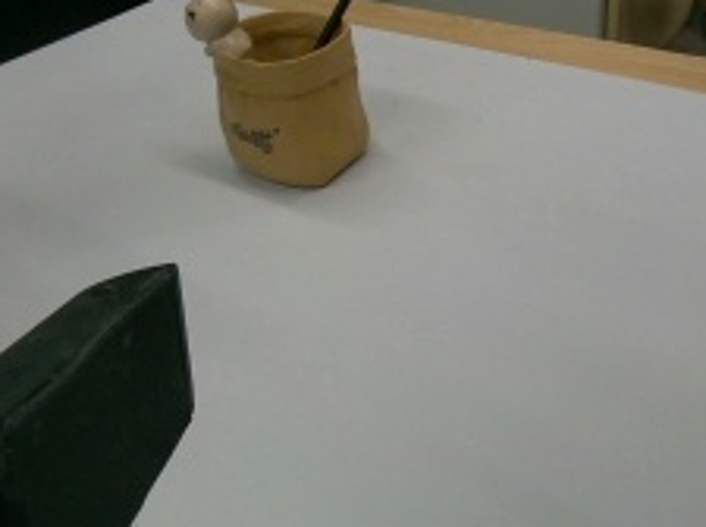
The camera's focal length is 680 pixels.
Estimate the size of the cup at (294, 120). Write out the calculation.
True size ≈ 10.0 cm
Endpoints: (285, 15), (300, 187)
Apparent size = √((300 − 285)² + (187 − 15)²) = 173 px
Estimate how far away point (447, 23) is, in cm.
60.8
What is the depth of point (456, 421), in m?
0.253
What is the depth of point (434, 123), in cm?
43.0
